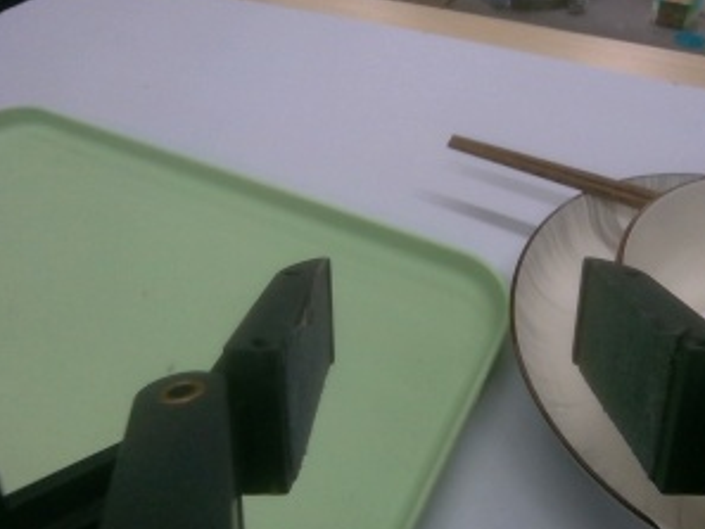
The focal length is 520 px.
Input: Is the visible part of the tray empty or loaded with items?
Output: Empty
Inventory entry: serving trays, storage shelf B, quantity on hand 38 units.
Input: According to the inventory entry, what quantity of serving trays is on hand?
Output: The inventory entry records 38 units of serving trays on hand.
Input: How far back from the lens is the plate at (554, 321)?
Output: approx. 0.212 m
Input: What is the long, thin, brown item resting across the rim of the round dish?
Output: Chopsticks
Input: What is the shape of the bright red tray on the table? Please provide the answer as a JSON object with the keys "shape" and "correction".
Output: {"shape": "rectangular with rounded corners", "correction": "The tray is pale green, not bright red."}
